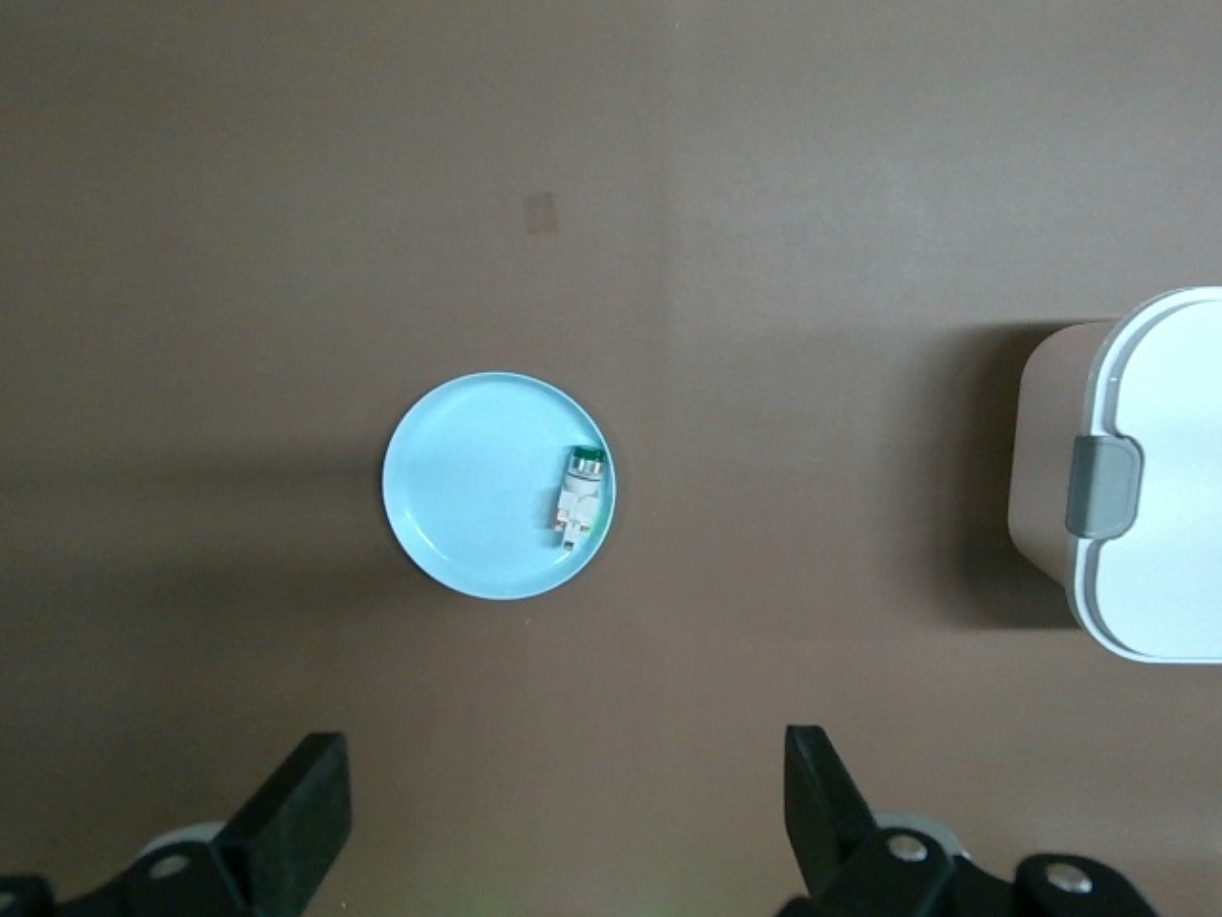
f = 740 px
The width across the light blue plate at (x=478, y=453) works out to 7.3 in.
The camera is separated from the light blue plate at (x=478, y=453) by 23.5 in.
